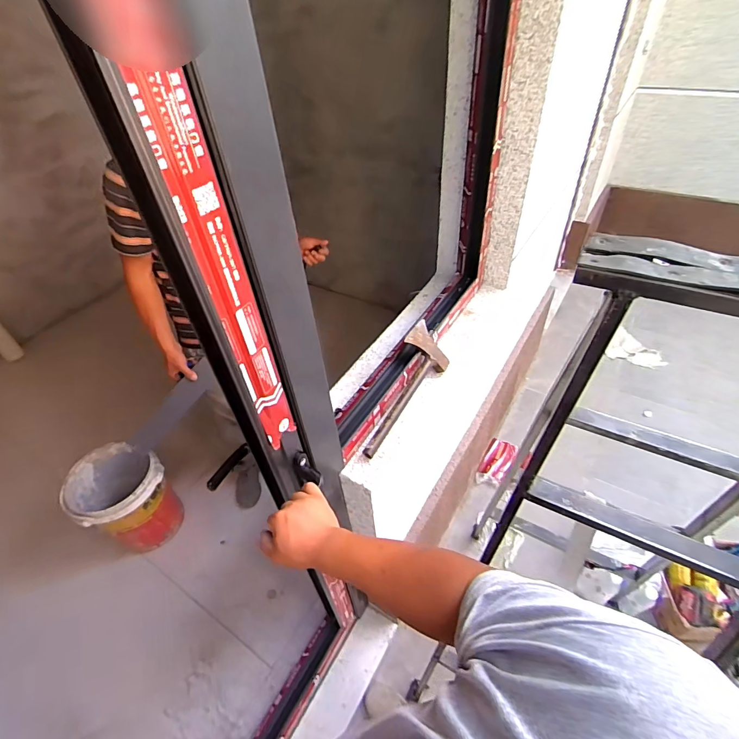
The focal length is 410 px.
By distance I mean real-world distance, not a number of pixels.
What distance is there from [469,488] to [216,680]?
1.205 m

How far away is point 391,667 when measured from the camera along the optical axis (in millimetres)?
1412

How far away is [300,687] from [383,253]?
6.544ft

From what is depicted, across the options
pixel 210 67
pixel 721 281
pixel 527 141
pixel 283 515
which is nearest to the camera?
pixel 210 67

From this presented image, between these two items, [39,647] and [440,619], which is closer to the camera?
[440,619]

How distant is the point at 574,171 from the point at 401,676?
78.80 inches

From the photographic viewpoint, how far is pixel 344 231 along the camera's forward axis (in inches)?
98.02

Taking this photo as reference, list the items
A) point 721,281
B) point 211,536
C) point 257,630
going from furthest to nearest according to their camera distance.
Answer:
point 211,536 → point 257,630 → point 721,281

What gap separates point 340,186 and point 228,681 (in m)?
2.321

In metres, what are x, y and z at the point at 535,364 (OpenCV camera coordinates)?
(0.954, -0.030, 2.377)

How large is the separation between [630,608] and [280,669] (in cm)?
130.0

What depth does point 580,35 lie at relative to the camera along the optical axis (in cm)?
148.2

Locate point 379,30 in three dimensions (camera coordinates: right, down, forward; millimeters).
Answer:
(41, -1458, 1778)

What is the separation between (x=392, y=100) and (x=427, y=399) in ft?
4.498

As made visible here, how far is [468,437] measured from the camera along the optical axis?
1563 mm

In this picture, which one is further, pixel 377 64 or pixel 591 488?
pixel 591 488

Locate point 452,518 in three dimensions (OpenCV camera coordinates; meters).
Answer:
(0.364, 0.649, 1.807)

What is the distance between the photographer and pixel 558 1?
2.713ft

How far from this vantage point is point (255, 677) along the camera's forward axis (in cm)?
138.2

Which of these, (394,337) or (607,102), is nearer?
(394,337)

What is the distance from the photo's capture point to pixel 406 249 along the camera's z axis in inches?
87.23

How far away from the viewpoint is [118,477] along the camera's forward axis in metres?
1.674

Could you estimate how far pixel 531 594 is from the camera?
1.266ft
